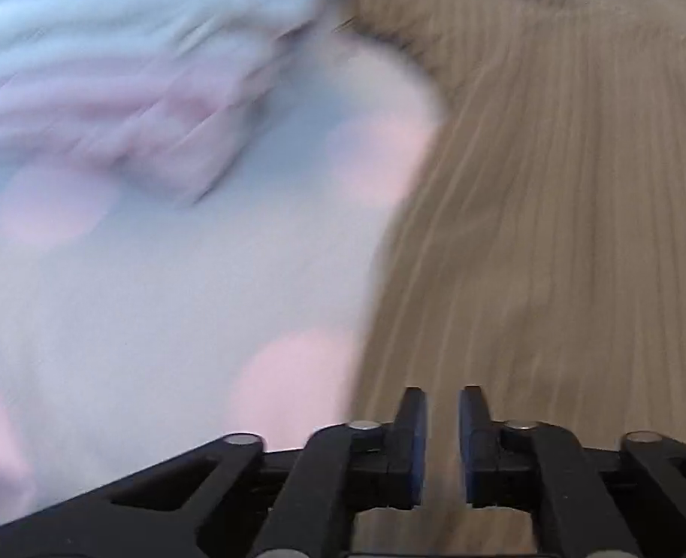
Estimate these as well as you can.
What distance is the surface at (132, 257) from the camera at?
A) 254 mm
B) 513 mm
A)
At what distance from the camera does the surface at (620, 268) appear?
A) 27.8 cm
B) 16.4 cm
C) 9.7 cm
A)
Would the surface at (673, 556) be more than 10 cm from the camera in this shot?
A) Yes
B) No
B)
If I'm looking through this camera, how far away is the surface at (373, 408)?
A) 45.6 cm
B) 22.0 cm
B)
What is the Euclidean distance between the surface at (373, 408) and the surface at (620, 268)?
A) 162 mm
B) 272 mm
A)
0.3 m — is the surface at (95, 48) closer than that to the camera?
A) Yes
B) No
A)
